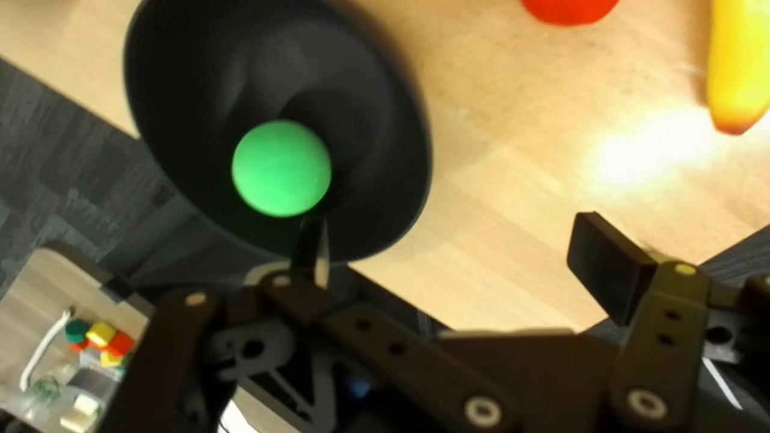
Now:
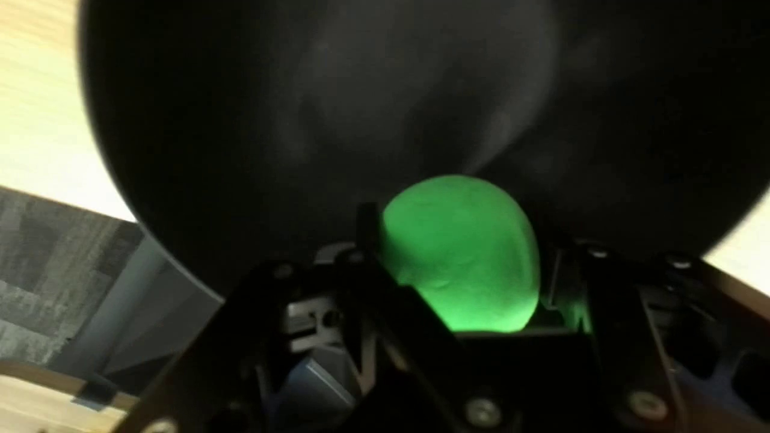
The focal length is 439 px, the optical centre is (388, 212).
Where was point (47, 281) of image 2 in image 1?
[109, 199]
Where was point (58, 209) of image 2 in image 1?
[133, 142]
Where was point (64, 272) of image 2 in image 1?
[124, 196]
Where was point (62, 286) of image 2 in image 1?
[120, 207]
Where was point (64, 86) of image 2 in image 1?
hidden
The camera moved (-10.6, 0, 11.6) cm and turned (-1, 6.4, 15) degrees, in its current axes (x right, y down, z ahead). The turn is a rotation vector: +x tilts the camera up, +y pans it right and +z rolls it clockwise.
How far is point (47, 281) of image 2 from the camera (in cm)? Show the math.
In image 1: (109, 199)
Lens distortion: small
With the camera's turn undone = (109, 199) rotated by (1, -6.4, -15) degrees = (41, 275)
Parallax in x = 41 - 47 = -6 px, too small to triangulate
Depth by eye ≈ 137.0 cm
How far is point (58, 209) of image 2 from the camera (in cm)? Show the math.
In image 1: (133, 142)
Lens distortion: small
With the camera's turn undone = (133, 142) rotated by (1, -6.4, -15) degrees = (51, 209)
Parallax in x = 51 - 58 = -7 px, too small to triangulate
Depth by eye ≈ 120.6 cm
